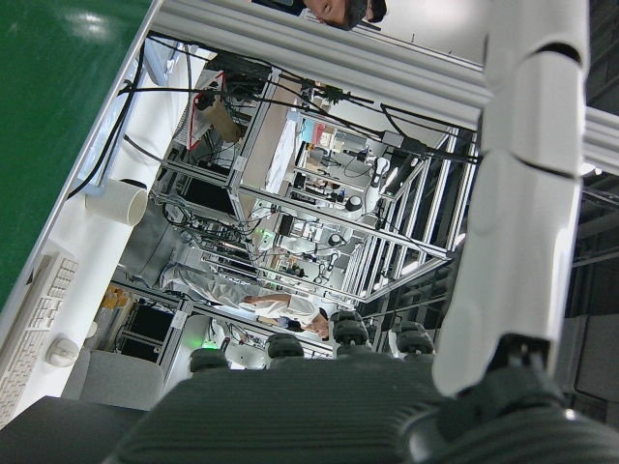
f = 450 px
[request] how much deeper in the frame is the surface at (19, 404) than the surface at (397, 102)
Round it. Spell it out.
[reply] thirty centimetres
[request] What distance separates the surface at (516, 236) from the camera? Round it. Spell it out.
[reply] ten centimetres
[request] What distance is the surface at (85, 378) from the camera at? Round it. Spell it out.
[reply] one hundred thirty-four centimetres
[request] When you look at this picture and think about how far things are from the camera, which would you say is nearer, the surface at (92, 186) or the surface at (528, 376)?
[reply] the surface at (528, 376)
[request] Where along the depth axis is the surface at (564, 56), counting from the camera? Round it. Spell it out.
[reply] eleven centimetres
